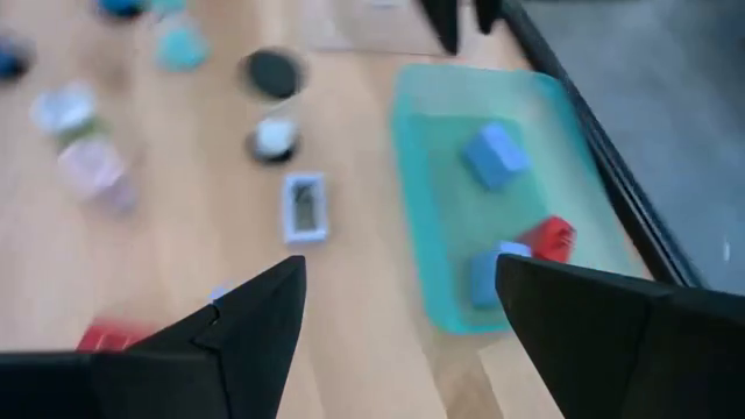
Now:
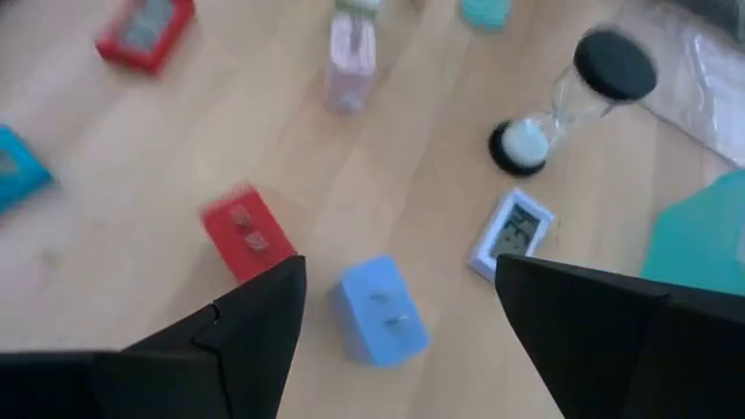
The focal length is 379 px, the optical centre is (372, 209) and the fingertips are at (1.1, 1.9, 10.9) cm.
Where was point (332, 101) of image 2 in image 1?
[112, 212]
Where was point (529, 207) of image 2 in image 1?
[304, 181]
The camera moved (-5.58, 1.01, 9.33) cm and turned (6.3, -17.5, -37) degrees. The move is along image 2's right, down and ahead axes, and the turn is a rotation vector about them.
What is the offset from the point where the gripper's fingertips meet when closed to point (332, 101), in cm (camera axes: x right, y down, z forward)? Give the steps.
Match in image 1: (112, 212)
Lens distortion: small
Without the rotation = (112, 212) rotated by (-6.3, 17.5, 37) degrees = (282, 146)
Parallax in x = 282 − 332 = -50 px
Pixels from centre = 282 − 372 = -90 px
Depth = (focal length × move right − pixels from centre × move ahead) / parallax = (379 × (-5.58) − (-90) × 9.33) / (-50) = (-2114.82 − (-839.7)) / (-50) = -1275.12 / (-50) = 25.5 cm
Right of the camera = (x − centre x) × depth / focal length = (332 − 372) × 25.5 / 379 = -2.7 cm
Down from the camera = (y − centre y) × depth / focal length = (101 − 209) × 25.5 / 379 = -7.3 cm
From the fingertips = (right, down, depth) − fingertips = (-2.7, -7.3, 25.5) − (1.1, 1.9, 10.9) = (-3.8, -9.2, 14.6) cm
Would closing now pinch that exact spot? no
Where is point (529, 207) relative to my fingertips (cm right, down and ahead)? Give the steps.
Match in image 1: (304, 181)
Lens distortion: small
Without the rotation = (304, 181) rotated by (-6.3, 17.5, 37) degrees = (430, 221)
Parallax in x = 430 − 529 = -99 px
Pixels from centre = 430 − 372 = 58 px
Depth = (focal length × move right − pixels from centre × move ahead) / parallax = (379 × (-5.58) − 58 × 9.33) / (-99) = (-2114.82 − 541.14) / (-99) = -2655.96 / (-99) = 26.8 cm
Right of the camera = (x − centre x) × depth / focal length = (529 − 372) × 26.8 / 379 = 11.1 cm
Down from the camera = (y − centre y) × depth / focal length = (207 − 209) × 26.8 / 379 = -0.1 cm
From the fingertips = (right, down, depth) − fingertips = (11.1, -0.1, 26.8) − (1.1, 1.9, 10.9) = (10.0, -2.0, 15.9) cm
Would closing now pinch that exact spot? no
